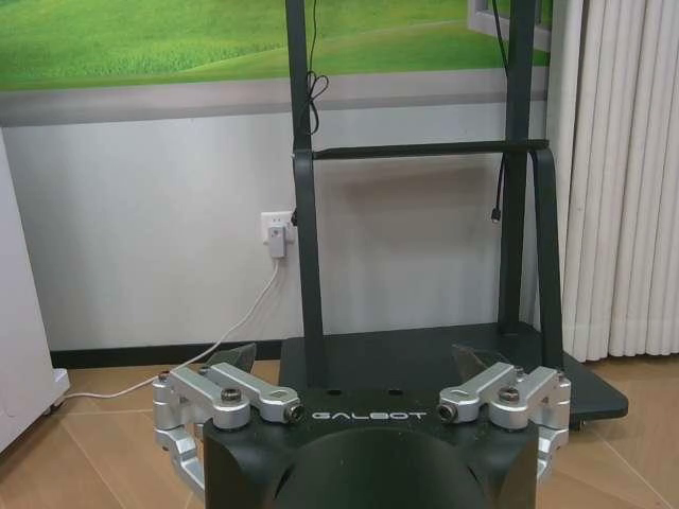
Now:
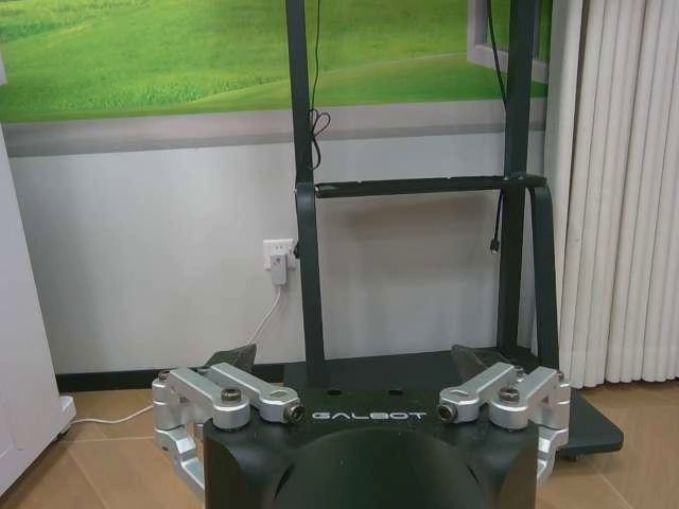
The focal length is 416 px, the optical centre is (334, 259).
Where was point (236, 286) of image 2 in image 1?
[233, 260]
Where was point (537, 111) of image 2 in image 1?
[539, 80]
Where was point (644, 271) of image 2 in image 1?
[648, 242]
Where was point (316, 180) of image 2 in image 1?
[314, 147]
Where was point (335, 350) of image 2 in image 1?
[334, 325]
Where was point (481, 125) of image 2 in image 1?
[481, 95]
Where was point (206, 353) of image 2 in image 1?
[203, 329]
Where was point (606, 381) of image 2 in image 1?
[609, 355]
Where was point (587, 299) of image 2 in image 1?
[590, 270]
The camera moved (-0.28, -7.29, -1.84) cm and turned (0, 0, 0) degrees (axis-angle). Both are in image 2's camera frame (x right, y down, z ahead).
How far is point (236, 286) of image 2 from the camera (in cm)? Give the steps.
Match in image 1: (233, 260)
Lens distortion: small
With the camera's turn undone = (233, 260) rotated by (0, 0, 0) degrees = (233, 260)
Parallax in y = 260 - 286 = -26 px
Pixels from centre = 260 - 259 = 1 px
Depth = (focal length * move down - pixels from centre * move ahead) / parallax = (416 * (-7.29) - 1 * (-1.84)) / (-26) = (-3032.64 - (-1.84)) / (-26) = -3030.8 / (-26) = 116.6 cm
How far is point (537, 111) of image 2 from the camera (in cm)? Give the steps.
Match in image 1: (539, 80)
Lens distortion: small
With the camera's turn undone = (539, 80) rotated by (0, 0, 0) degrees = (539, 80)
Parallax in y = 80 - 111 = -31 px
Pixels from centre = 80 - 259 = -179 px
Depth = (focal length * move down - pixels from centre * move ahead) / parallax = (416 * (-7.29) - (-179) * (-1.84)) / (-31) = (-3032.64 - 329.36) / (-31) = -3362 / (-31) = 108.5 cm
